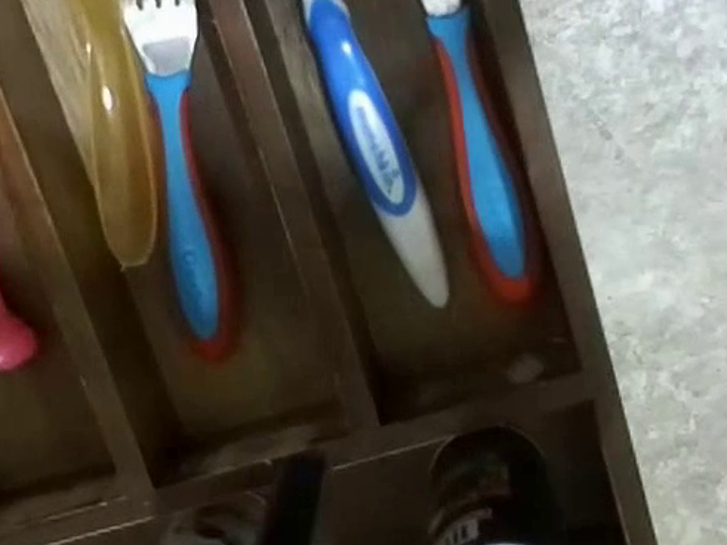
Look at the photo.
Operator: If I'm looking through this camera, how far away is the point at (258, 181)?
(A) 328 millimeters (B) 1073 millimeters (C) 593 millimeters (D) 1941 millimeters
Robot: (A)
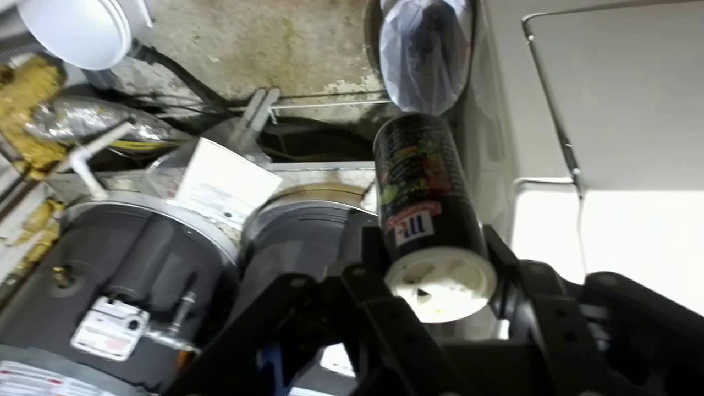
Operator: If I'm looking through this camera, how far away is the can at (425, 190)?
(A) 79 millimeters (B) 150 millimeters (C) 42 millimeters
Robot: (B)
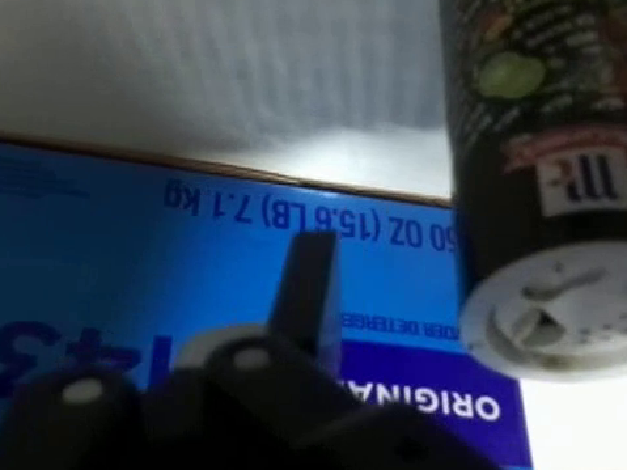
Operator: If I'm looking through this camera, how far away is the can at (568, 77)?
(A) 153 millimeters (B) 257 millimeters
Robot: (A)
